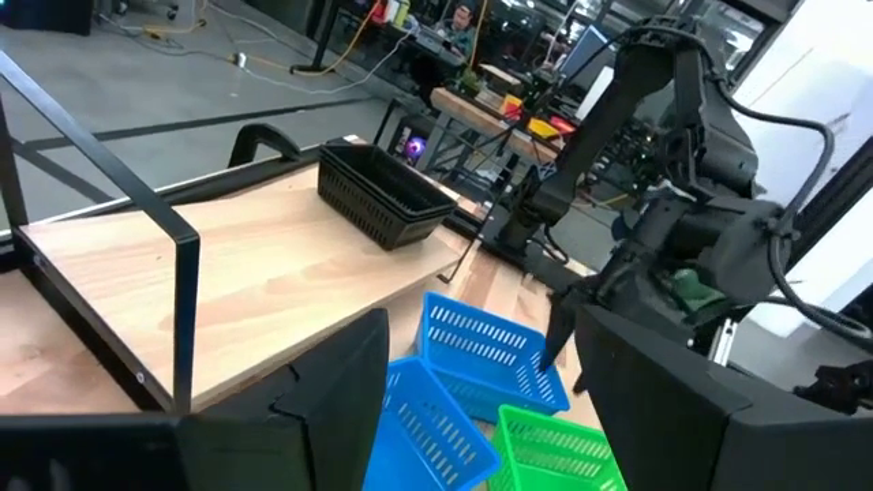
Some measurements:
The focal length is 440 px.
teleop check: sideways distance from claw to the blue basket at (434, 454)? left 16 millimeters
Is the green basket at (555, 452) rightward of where the gripper currently is? yes
What's the distance to the blue basket at (434, 454) from the camera position? 359 millimeters
Which direction along the image's vertical axis must the gripper shift to point at the green basket at (555, 452)? down
